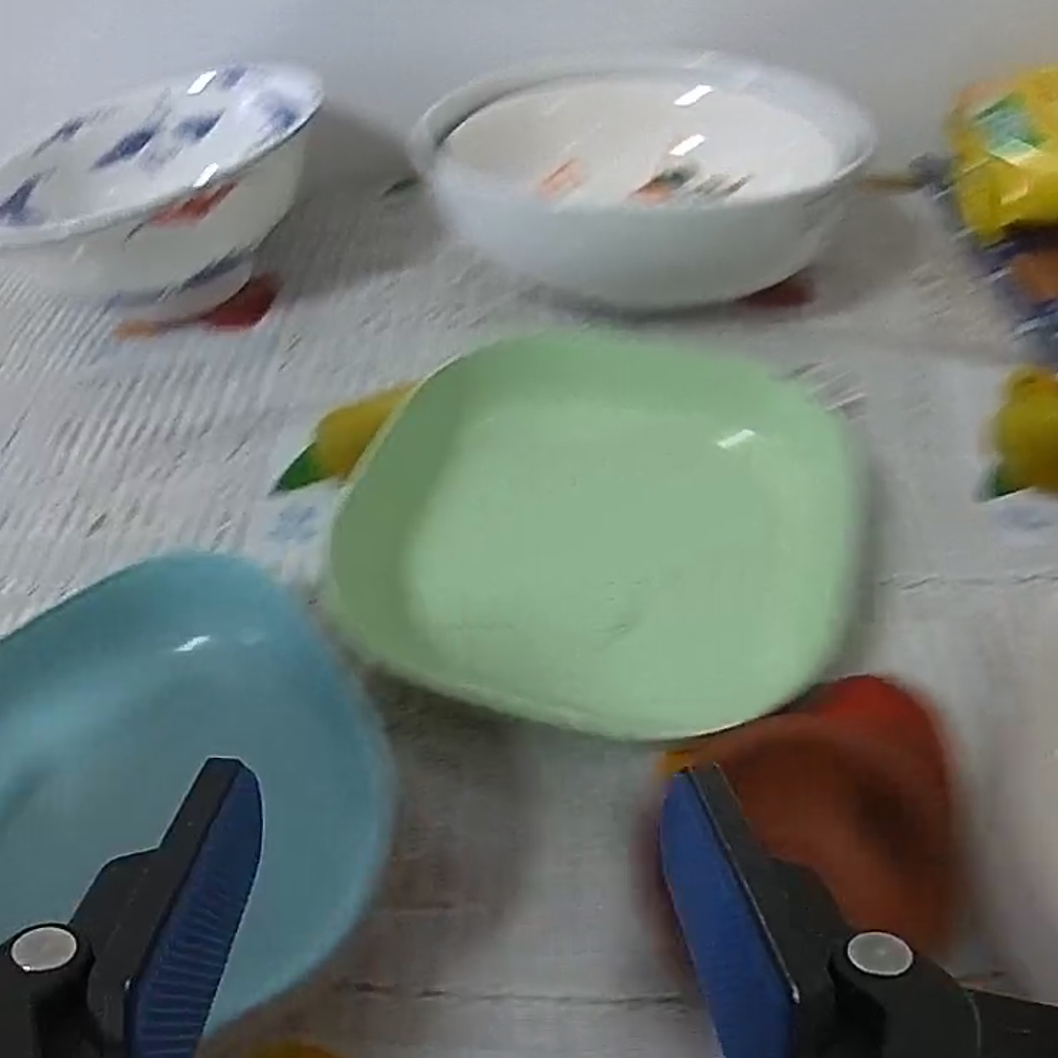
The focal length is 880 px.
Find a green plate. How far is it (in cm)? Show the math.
Pixel: (596, 534)
Opposite edges: (350, 477), (858, 588)
Size in the image = sqrt((858 - 350)^2 + (588 - 477)^2) = 520 px
Real size: about 14.8 cm
Distance from the camera = focal length * real size / size in the image = 880 * 14.8 / 520 = 25.0 cm
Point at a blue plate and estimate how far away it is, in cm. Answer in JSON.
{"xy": [132, 771], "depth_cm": 22.7}
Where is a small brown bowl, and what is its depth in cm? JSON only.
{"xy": [854, 821], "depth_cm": 18.1}
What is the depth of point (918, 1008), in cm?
6.0
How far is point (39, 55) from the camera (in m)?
0.412
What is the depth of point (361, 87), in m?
0.431
